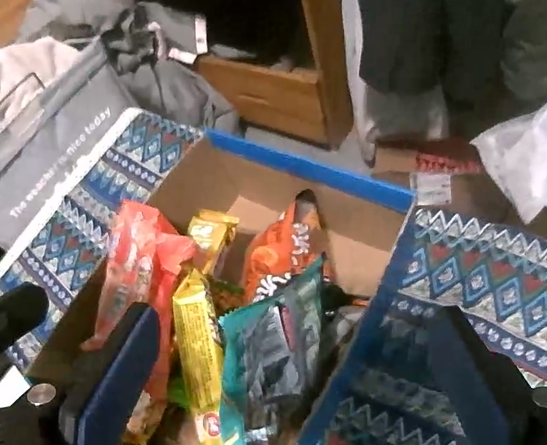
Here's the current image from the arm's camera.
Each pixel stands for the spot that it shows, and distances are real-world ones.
direct distance pixel <444, 5>–pixel <356, 28>: 17.1 cm.
pixel <356, 28> observed depth: 60.7 cm.
estimated 3D distance, pixel <460, 52> to pixel <68, 161>: 59.4 cm.
pixel <68, 161> depth from viewpoint: 59.1 cm.
pixel <528, 61> observed depth: 40.6 cm.
